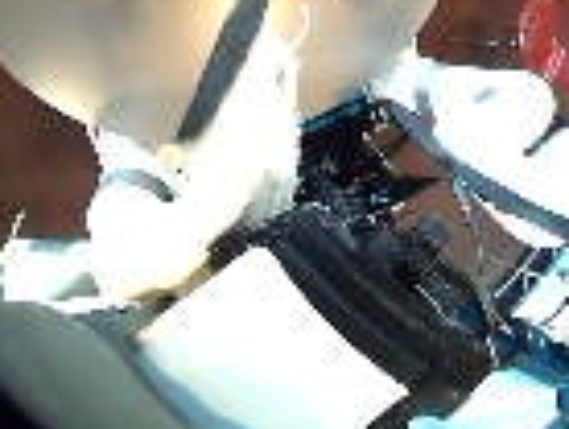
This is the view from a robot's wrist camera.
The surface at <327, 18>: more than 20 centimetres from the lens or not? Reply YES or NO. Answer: YES.
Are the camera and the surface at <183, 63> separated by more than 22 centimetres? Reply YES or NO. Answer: YES.
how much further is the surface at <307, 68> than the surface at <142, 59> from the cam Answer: 5.6 centimetres.
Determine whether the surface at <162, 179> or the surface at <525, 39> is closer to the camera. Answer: The surface at <162, 179>.
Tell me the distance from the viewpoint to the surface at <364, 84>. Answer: 46.2 centimetres.
